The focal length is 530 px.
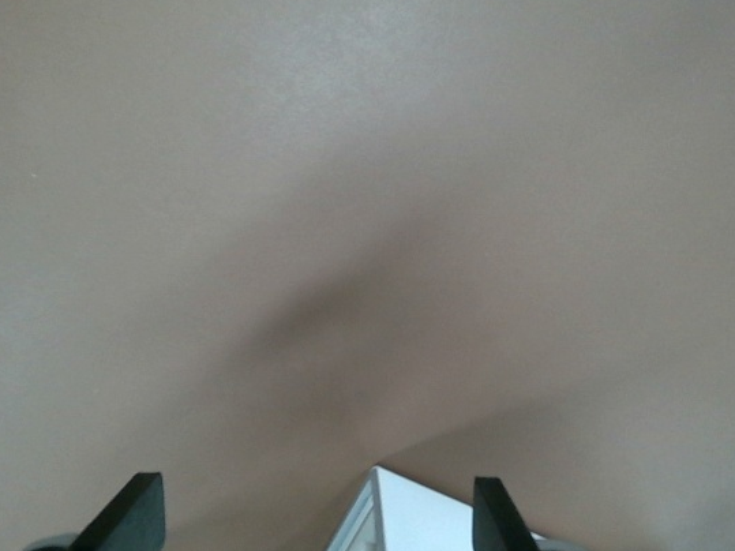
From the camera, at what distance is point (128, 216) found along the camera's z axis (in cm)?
37.0

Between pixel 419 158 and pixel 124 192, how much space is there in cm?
20.6

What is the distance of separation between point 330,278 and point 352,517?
20.3cm

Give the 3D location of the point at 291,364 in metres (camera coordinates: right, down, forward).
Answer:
(-0.059, 0.069, 0.406)

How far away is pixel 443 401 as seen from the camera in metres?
0.42

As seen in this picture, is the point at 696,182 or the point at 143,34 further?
the point at 696,182

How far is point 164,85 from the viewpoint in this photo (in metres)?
0.35

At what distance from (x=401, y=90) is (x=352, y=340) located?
0.597 feet

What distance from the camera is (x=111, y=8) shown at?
336 mm

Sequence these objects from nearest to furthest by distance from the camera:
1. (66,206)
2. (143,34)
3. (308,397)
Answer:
1. (143,34)
2. (66,206)
3. (308,397)

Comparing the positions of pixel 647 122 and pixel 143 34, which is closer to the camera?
pixel 143 34

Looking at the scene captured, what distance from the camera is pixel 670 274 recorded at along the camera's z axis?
40.2 centimetres

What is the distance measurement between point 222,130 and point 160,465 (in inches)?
10.74

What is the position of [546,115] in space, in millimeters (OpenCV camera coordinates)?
(122, -109, 367)

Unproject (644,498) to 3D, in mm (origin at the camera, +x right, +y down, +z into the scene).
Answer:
(243, 196, 455)

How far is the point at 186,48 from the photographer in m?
0.34

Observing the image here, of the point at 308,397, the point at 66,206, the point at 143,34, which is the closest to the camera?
the point at 143,34

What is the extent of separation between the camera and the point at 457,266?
0.39 meters

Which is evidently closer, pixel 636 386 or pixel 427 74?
pixel 427 74

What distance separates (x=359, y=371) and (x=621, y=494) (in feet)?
0.85

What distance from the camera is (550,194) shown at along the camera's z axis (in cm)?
38.1

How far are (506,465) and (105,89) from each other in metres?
0.42

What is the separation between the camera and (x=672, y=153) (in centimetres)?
37.8
